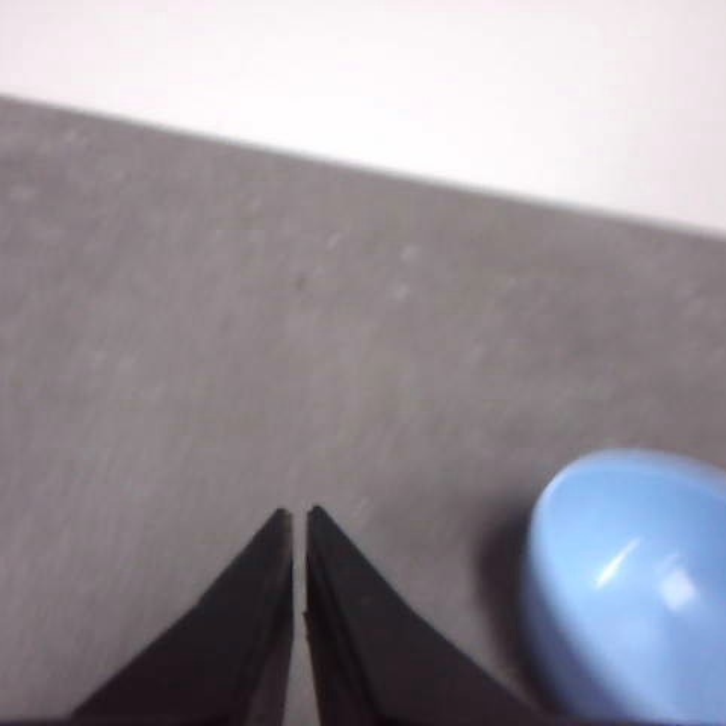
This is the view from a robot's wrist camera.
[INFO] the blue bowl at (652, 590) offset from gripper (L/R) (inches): right 6.0
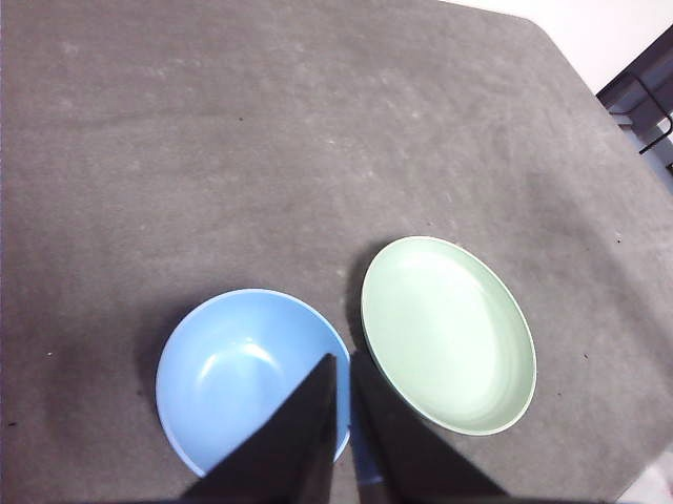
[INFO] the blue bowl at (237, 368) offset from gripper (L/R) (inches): left 3.3
